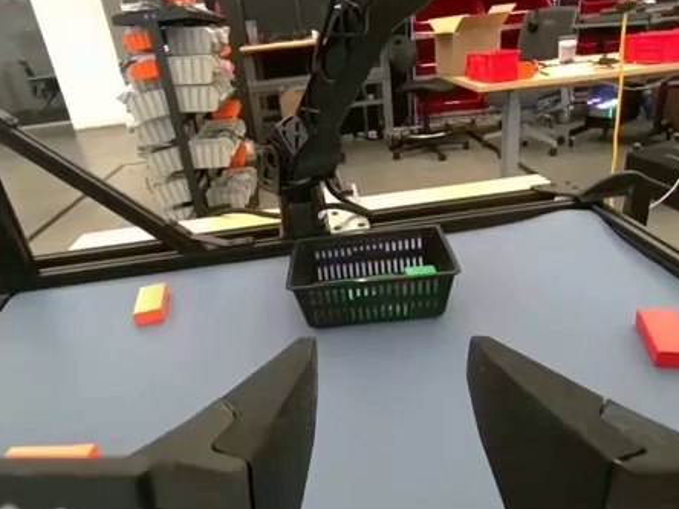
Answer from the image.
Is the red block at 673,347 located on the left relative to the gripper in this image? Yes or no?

no

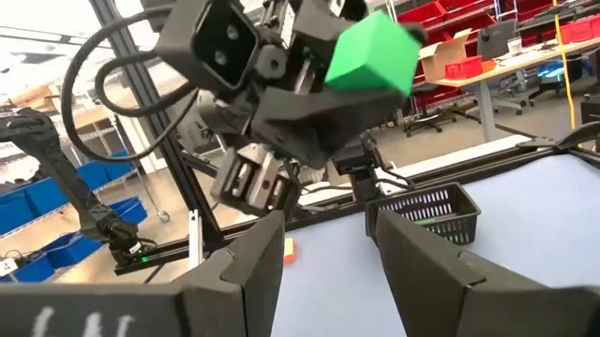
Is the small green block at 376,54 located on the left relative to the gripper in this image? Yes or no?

no

